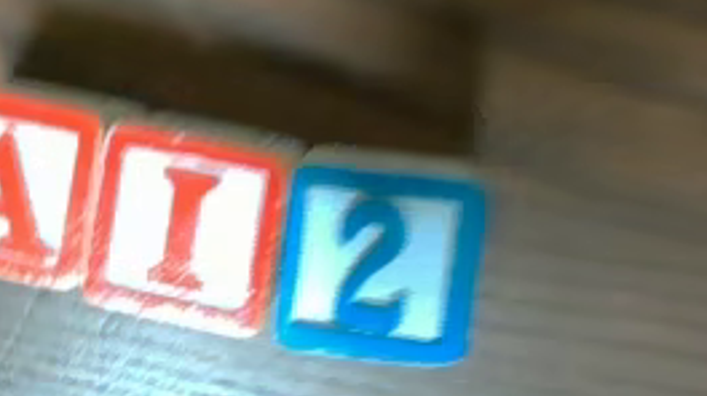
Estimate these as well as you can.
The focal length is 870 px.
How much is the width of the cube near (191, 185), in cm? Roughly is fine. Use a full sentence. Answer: For the cube near (191, 185), the width is 3cm.
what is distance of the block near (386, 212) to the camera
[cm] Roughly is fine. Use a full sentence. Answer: Seen from the camera, the block near (386, 212) lies at a depth of 13cm.
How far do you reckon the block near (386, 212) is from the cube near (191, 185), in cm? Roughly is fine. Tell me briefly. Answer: Straight-line distance, the block near (386, 212) to the cube near (191, 185): 3cm.
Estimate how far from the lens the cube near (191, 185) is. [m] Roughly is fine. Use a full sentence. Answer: In camera coordinates, the cube near (191, 185) has a depth of 0.14m.
